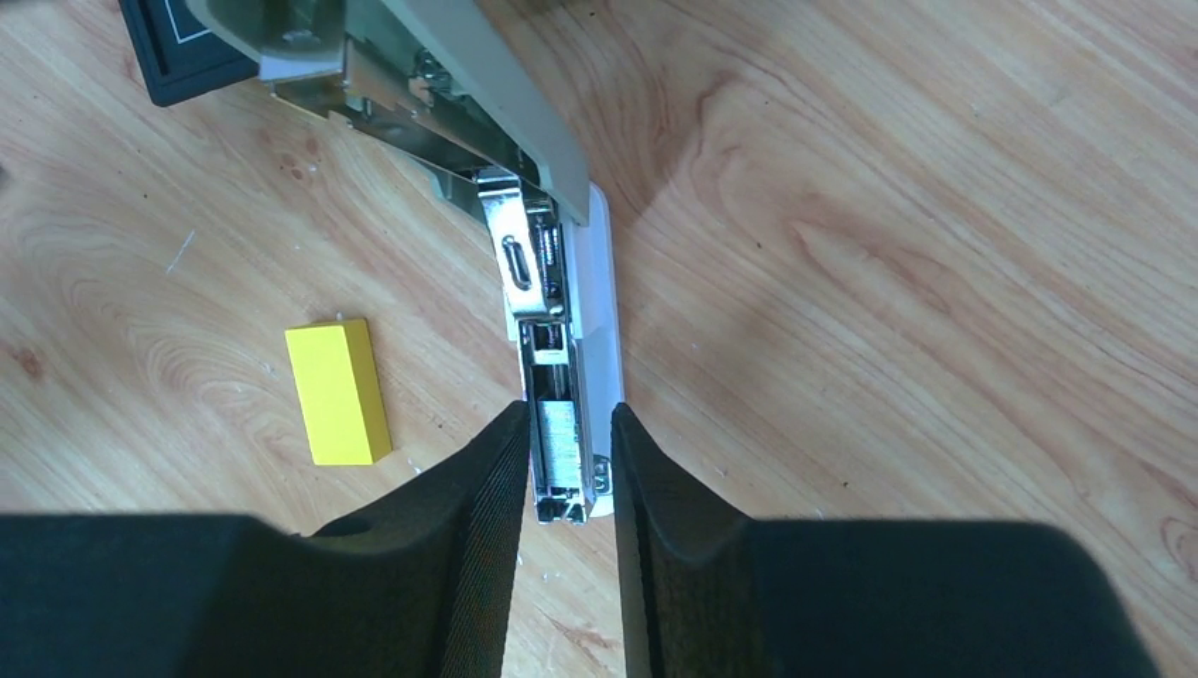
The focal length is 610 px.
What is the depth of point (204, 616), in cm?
3.1
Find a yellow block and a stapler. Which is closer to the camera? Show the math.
Yellow block: at (331, 349), depth ≈ 20.3 cm
Stapler: at (401, 67), depth ≈ 9.1 cm
Depths: 9.1 < 20.3
Closer to the camera: stapler
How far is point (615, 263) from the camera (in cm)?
18.4
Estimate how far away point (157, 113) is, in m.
0.215
